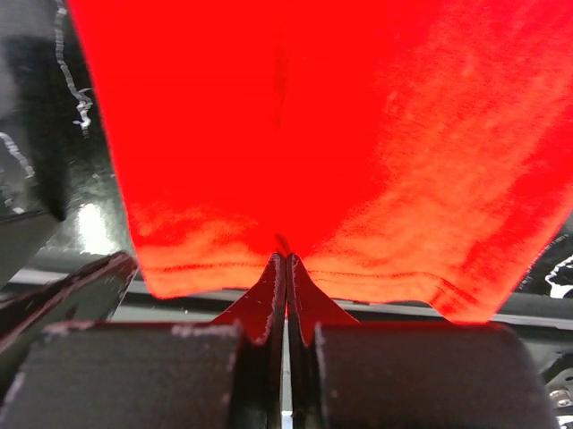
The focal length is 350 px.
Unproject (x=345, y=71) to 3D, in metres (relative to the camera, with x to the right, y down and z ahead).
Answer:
(0.021, -0.055, 0.130)

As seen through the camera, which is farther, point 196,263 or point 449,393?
point 196,263

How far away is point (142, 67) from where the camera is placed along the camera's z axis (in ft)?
0.425

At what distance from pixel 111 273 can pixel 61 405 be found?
12.9 cm

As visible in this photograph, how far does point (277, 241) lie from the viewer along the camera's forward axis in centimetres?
17.9

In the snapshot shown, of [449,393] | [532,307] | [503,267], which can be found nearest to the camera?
[449,393]

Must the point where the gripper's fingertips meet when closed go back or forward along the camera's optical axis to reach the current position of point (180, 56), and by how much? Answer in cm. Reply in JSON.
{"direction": "back", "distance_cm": 2.1}

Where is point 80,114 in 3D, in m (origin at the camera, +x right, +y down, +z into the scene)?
(-0.087, -0.043, 0.144)

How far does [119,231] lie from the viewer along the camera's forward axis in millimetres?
182

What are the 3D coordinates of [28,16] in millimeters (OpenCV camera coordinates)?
(-93, -71, 123)

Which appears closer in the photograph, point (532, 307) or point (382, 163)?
point (382, 163)

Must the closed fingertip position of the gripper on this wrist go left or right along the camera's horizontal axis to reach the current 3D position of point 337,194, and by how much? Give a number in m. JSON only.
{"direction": "right", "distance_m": 0.024}

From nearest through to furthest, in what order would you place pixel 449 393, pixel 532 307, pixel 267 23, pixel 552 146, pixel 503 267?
pixel 449 393 → pixel 267 23 → pixel 552 146 → pixel 503 267 → pixel 532 307

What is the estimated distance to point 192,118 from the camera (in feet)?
0.467

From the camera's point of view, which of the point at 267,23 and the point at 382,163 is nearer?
the point at 267,23

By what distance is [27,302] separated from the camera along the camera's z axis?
4.50 inches

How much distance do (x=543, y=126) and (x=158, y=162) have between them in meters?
0.161

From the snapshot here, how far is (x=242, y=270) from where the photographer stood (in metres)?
0.189

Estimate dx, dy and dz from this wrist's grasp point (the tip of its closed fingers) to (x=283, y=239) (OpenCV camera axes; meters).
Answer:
(-0.002, -0.009, 0.029)

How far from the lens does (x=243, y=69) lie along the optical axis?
0.429ft

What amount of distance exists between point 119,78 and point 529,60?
151 millimetres

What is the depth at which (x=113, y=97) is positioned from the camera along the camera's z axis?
13.6 cm

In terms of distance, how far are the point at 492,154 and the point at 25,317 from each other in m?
0.185

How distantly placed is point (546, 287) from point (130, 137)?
0.768 feet

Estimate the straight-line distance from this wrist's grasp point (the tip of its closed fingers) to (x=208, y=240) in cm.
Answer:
5.0

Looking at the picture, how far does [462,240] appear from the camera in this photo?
6.93 inches

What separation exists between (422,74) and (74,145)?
0.147 metres
